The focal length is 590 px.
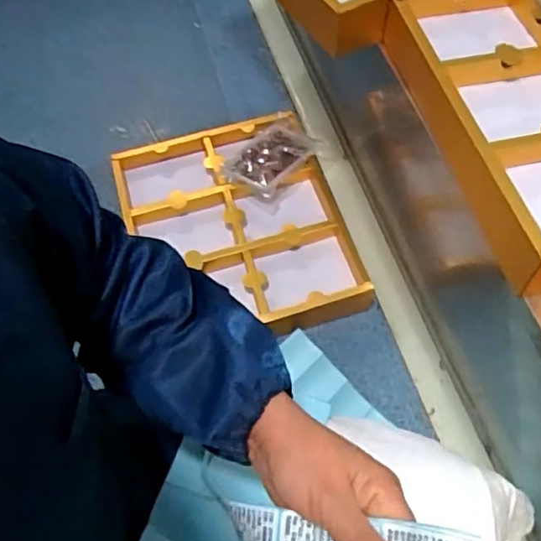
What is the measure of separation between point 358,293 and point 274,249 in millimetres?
172

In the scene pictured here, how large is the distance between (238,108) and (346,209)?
1.119ft

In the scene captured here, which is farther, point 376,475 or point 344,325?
point 344,325

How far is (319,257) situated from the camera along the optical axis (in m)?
1.08

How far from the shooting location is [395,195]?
1.19 metres

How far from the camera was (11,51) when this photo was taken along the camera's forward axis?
4.954 feet

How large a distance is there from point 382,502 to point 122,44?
4.612 feet

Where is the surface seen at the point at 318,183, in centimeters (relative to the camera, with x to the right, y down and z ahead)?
(9.5, -17.3, 116.8)

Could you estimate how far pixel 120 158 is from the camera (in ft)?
3.83

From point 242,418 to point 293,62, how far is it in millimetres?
1250

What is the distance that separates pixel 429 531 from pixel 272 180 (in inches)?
34.14

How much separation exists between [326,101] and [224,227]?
379 millimetres

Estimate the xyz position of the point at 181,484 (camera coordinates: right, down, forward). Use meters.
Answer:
(-0.070, 0.167, 0.473)

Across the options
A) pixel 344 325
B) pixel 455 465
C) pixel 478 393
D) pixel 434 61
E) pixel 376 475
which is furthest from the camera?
pixel 344 325

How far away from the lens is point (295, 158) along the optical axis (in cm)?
111.6

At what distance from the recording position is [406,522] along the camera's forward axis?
320 mm

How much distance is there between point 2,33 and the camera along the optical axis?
1542 millimetres

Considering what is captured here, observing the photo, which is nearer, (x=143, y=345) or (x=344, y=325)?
(x=143, y=345)

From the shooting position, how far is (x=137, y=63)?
1.43 meters

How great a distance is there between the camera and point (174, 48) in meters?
1.42

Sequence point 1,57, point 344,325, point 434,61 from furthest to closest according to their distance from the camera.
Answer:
point 1,57 > point 344,325 > point 434,61

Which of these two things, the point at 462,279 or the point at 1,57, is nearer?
the point at 462,279

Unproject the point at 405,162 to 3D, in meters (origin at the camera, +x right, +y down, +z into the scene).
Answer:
(0.268, -0.215, 1.164)
